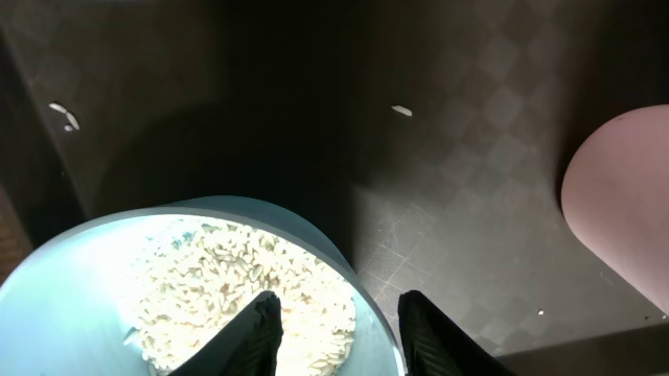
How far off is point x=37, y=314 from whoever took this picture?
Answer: approximately 0.097 m
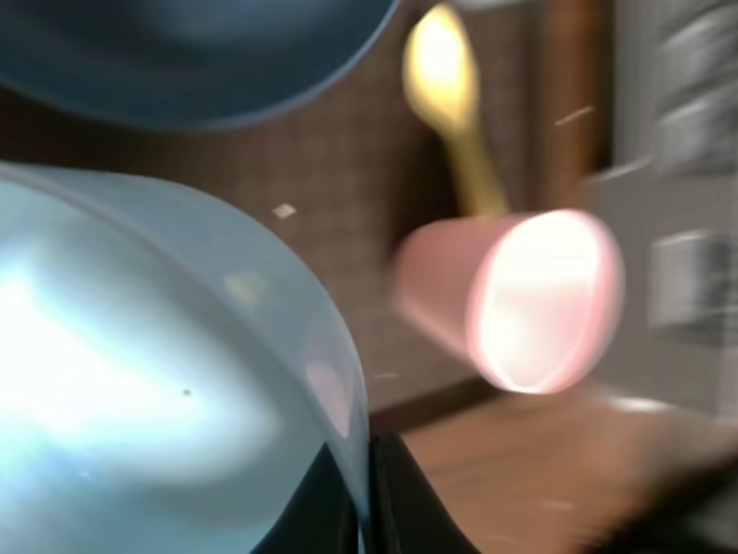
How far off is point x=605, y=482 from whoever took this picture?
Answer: approximately 0.375 m
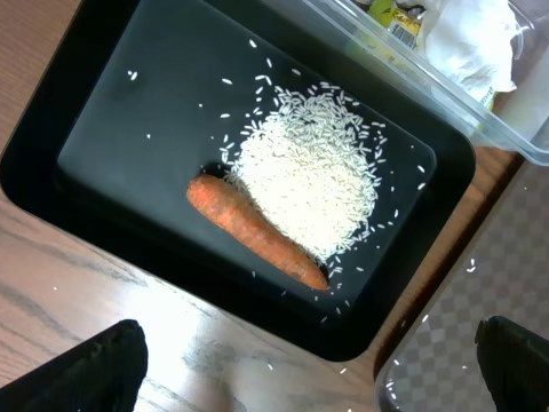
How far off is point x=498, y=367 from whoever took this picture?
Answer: approximately 0.076 m
